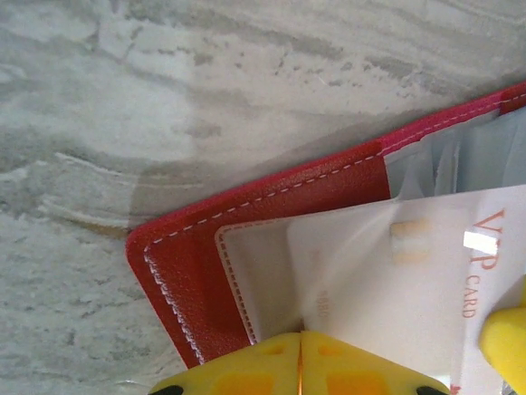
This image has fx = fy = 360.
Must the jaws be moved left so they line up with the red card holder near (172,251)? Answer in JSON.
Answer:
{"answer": true}
